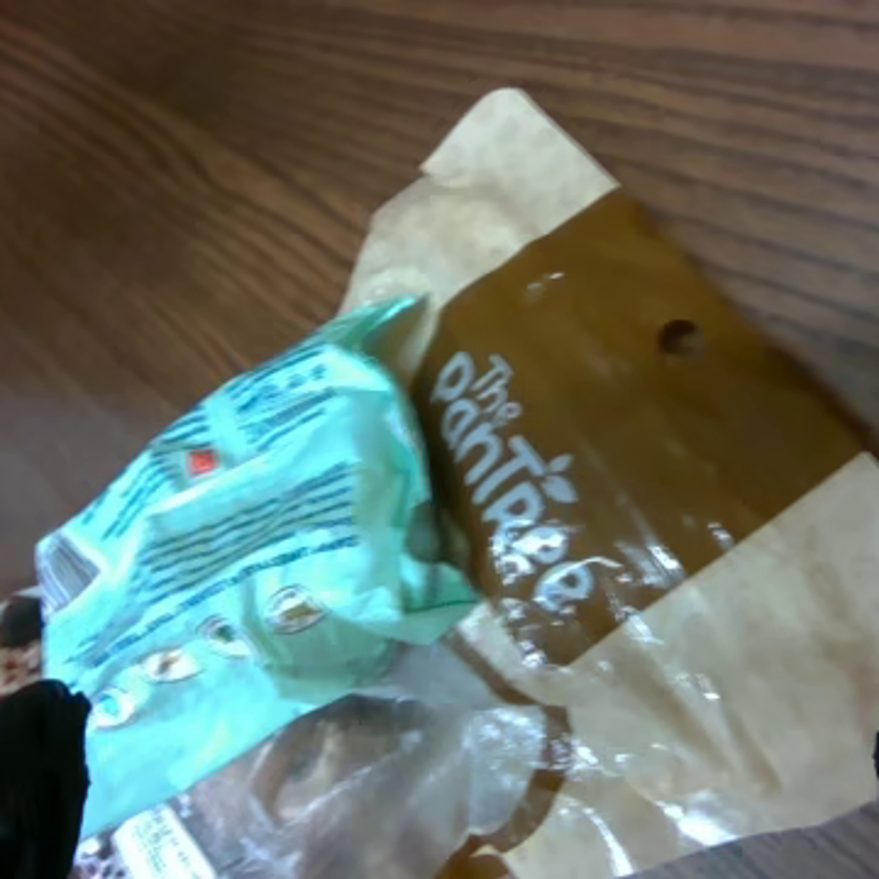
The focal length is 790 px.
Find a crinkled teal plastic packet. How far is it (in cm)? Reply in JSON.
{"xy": [240, 584], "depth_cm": 13.4}
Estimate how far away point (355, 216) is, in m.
0.21
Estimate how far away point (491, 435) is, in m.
0.14
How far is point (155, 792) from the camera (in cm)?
16.2
